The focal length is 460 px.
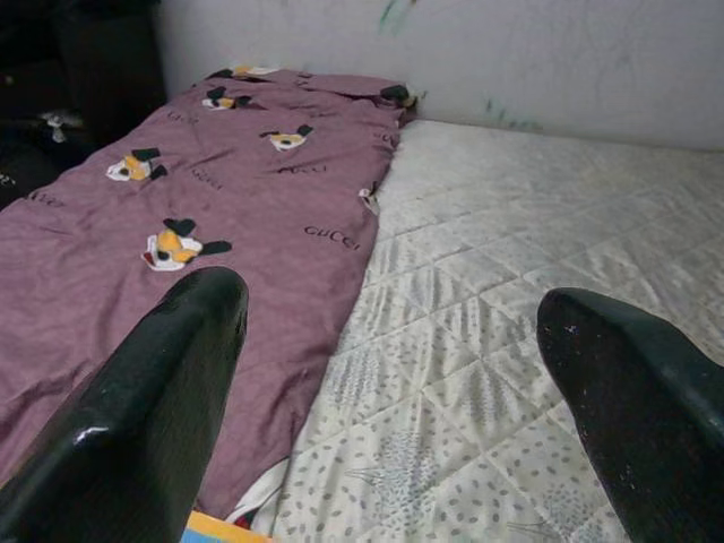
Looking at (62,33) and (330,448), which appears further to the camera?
(62,33)

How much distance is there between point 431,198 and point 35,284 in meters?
0.670

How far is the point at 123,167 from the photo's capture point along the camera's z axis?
91.7 centimetres

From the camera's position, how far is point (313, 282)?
2.129 ft

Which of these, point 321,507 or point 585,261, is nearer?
point 321,507

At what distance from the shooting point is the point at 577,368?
86 mm

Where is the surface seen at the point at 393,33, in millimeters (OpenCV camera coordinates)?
(79, -641, 1239)

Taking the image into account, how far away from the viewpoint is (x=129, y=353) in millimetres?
66

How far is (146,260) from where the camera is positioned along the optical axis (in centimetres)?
67.4

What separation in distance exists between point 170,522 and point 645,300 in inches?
30.37

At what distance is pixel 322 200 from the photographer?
83.4 cm

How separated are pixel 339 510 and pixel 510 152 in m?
0.982

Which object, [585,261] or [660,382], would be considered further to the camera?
[585,261]

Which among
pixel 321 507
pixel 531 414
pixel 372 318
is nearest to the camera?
pixel 321 507

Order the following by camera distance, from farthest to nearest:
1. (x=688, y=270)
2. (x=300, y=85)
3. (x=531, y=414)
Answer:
1. (x=300, y=85)
2. (x=688, y=270)
3. (x=531, y=414)

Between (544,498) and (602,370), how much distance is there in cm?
42.7

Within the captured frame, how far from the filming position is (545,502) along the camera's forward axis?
429mm

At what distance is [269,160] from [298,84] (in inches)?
16.00

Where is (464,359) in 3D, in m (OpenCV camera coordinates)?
(0.125, 0.108, 0.574)

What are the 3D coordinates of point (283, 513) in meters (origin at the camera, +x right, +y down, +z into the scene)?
(-0.072, 0.217, 0.415)

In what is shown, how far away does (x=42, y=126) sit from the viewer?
1143 millimetres

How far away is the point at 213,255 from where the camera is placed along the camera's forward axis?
0.696m

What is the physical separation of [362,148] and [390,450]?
714mm
